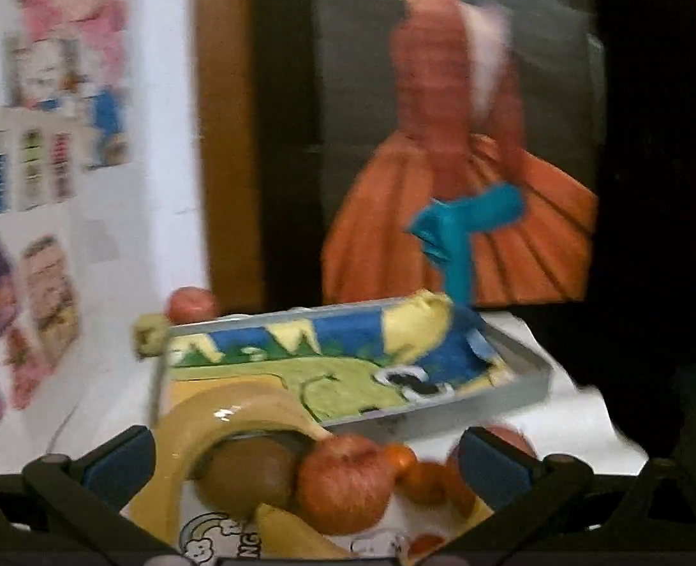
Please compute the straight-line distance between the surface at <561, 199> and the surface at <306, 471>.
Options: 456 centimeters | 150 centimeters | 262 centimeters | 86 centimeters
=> 86 centimeters
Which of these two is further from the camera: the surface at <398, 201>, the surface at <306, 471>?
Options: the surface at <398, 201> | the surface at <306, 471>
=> the surface at <398, 201>
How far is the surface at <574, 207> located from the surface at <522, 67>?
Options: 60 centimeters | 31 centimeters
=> 31 centimeters
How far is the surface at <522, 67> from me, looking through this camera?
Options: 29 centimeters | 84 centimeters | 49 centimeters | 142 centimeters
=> 84 centimeters
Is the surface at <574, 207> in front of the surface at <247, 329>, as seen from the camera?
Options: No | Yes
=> No
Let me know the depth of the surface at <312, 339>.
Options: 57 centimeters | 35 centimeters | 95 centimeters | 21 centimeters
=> 57 centimeters
